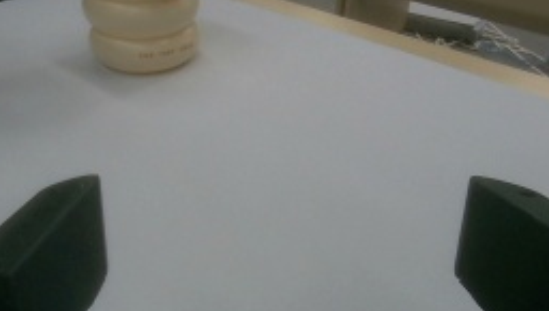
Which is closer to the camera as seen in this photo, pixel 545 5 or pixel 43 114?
pixel 43 114

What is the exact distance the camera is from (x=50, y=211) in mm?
78

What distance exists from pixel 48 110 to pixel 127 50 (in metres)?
0.086

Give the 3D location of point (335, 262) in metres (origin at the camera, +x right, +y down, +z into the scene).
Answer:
(0.032, 0.058, 0.253)

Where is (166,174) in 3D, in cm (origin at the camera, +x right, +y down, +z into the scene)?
(-7.2, 1.3, 30.3)

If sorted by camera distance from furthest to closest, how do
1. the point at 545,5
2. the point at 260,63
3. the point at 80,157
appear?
the point at 545,5, the point at 260,63, the point at 80,157

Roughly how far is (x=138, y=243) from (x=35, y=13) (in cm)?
39.2

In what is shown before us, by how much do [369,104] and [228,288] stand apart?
0.221 m

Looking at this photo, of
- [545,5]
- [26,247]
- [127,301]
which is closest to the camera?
[26,247]

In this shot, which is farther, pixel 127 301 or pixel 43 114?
pixel 43 114

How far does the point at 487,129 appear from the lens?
14.65 inches

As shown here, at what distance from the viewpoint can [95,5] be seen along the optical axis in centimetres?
38.6

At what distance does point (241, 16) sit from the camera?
0.545m

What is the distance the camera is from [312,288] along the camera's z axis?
238 mm

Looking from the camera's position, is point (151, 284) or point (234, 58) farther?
point (234, 58)

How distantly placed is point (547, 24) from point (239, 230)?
1573 mm

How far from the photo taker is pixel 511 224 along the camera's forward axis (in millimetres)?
88

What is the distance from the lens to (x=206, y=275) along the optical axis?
23.9 cm

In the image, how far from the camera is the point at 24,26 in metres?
0.486

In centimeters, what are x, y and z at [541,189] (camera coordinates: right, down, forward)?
(17.1, 2.2, 31.3)

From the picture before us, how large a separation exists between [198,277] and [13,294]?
0.182 meters

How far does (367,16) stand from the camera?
6.513ft

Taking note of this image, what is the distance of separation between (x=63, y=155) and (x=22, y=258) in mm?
272
